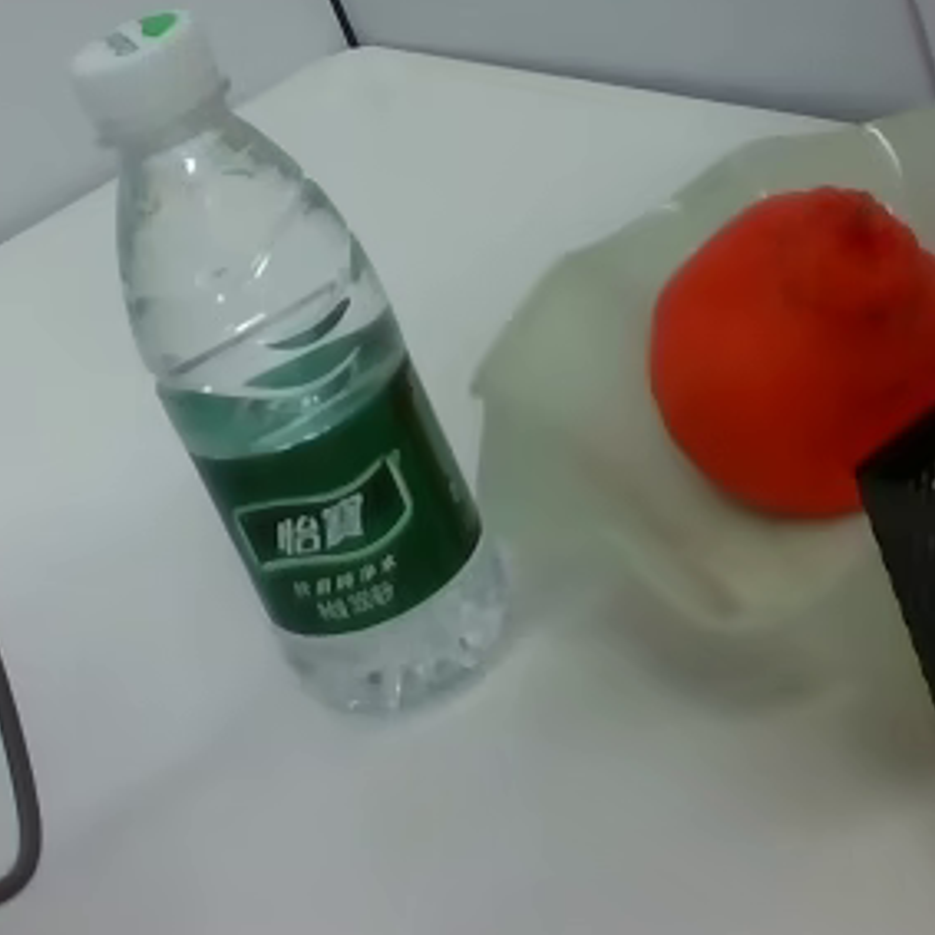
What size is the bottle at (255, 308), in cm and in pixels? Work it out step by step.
Actual span ≈ 18.0 cm
Edges: (129, 23), (428, 697)
Span in pixels = sqrt((428 - 129)^2 + (697 - 23)^2) = 737 px
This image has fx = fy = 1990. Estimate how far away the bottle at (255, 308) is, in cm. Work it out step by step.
Depth = focal length * actual span / span in pixels = 1990 * 18.0 / 737 = 48.6 cm
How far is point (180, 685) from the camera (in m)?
0.55
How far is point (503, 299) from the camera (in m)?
0.69
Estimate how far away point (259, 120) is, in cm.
96.5
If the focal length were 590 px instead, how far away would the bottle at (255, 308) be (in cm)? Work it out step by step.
Depth = focal length * actual span / span in pixels = 590 * 18.0 / 737 = 14.4 cm
